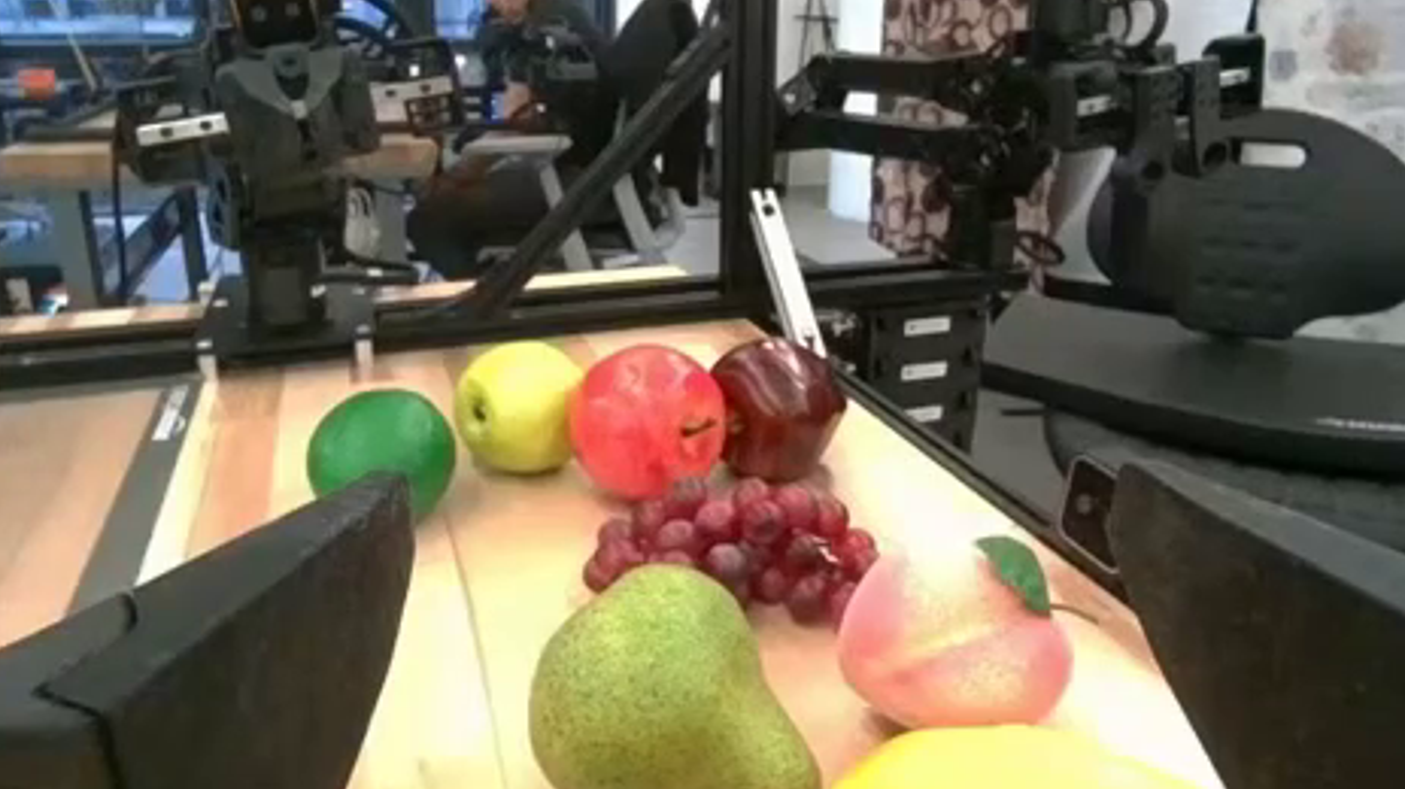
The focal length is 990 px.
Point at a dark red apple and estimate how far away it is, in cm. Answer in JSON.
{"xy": [778, 380], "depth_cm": 54.4}
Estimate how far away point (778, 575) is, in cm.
42.4
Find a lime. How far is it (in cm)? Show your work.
Location: (380, 432)
Opposite edges: (314, 433), (453, 463)
Span in the image = √((453 - 314)² + (463 - 433)²) = 142 px
Physical span ≈ 7.0 cm
Distance from the camera = focal length × physical span / span in the image = 990 × 7.0 / 142 = 48.8 cm
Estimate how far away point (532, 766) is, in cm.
34.6
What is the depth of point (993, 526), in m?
0.508
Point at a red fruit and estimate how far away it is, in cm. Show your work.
Location: (644, 417)
Opposite edges: (572, 421), (723, 421)
Span in the image = 723 - 572 = 151 px
Physical span ≈ 7.9 cm
Distance from the camera = focal length × physical span / span in the image = 990 × 7.9 / 151 = 51.8 cm
